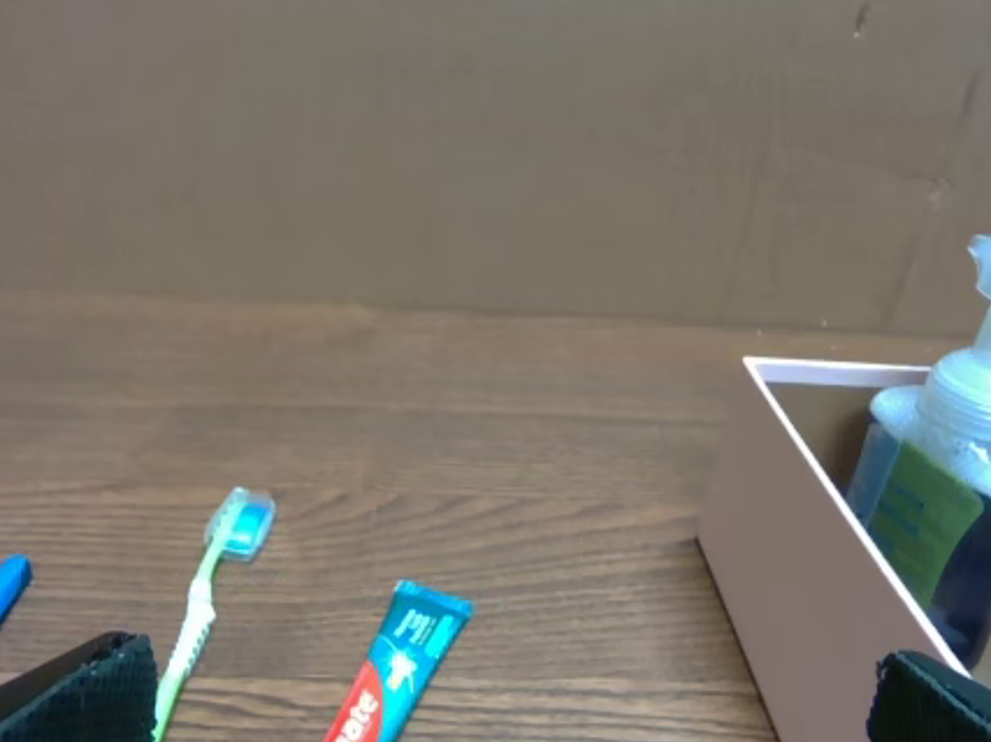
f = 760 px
Is 10 centimetres more than the distance from the fingertips to the toothpaste tube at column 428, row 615? (Y/N)
=> N.
can u tell if the green toothbrush is left or right of gripper
=> left
Would the hand remain short of the green toothbrush following a 56 centimetres forward move along its axis? (Y/N)
=> N.
